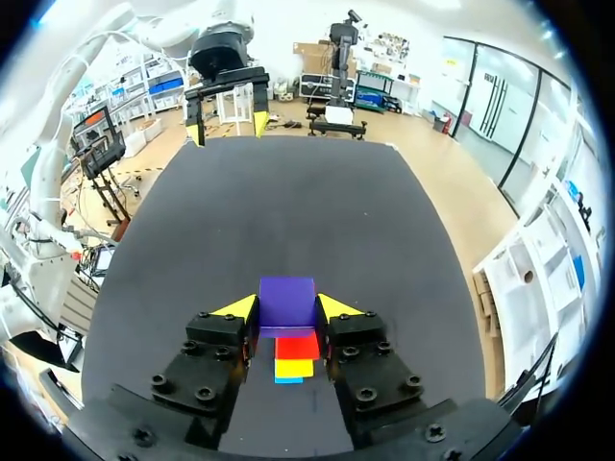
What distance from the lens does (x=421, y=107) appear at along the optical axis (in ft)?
11.009

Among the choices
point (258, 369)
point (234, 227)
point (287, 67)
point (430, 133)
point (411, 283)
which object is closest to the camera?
point (258, 369)

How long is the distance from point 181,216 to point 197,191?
0.074 m

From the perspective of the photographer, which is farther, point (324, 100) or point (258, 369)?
point (324, 100)

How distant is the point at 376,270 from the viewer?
28.8cm

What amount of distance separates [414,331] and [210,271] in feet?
1.022

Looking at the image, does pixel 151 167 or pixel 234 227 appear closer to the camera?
pixel 234 227

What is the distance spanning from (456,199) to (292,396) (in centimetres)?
229.6

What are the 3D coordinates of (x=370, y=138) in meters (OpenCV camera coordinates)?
(0.964, -1.094, 2.311)

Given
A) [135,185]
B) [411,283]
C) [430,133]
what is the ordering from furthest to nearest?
1. [430,133]
2. [135,185]
3. [411,283]

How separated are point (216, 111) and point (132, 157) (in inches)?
61.53

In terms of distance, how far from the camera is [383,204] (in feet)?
1.269

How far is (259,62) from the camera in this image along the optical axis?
2.871m

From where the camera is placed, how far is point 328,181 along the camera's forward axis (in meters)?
0.427

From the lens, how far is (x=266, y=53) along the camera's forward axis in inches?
107.79

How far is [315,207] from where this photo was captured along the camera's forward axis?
14.67 inches

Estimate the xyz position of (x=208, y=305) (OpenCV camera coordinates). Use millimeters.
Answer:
(-120, 113, 247)

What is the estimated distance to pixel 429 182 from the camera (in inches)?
69.47

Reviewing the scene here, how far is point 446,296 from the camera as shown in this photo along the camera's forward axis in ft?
0.816

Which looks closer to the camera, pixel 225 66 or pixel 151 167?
pixel 225 66

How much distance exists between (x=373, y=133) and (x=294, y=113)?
3.906 ft

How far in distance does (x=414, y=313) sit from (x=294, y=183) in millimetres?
331

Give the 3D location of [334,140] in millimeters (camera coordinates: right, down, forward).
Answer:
(119, -250, 563)
